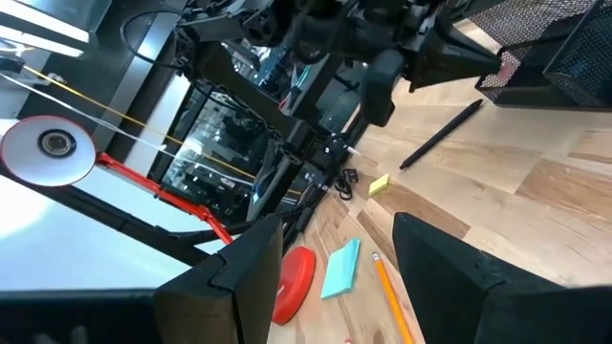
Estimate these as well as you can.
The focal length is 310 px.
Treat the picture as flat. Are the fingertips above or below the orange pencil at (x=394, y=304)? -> The fingertips appear above the orange pencil at (x=394, y=304) in the picture.
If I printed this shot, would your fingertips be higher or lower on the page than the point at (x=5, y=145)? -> In the shot, the fingertips appear lower than the point at (x=5, y=145).
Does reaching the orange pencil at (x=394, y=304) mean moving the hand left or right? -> Right, I think.
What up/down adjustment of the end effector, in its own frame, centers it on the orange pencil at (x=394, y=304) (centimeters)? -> The up/down offset of the orange pencil at (x=394, y=304) from the tool axis, in the gripper's own frame, is 19.1 centimeters down.
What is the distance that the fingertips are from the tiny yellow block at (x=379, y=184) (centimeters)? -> Distance is 40.2 centimeters.
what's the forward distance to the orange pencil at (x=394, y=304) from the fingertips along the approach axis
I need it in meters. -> Something like 0.162 meters.
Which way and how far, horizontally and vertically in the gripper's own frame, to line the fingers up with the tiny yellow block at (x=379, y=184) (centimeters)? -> Go 9.6 centimeters to the right and 13.9 centimeters down.
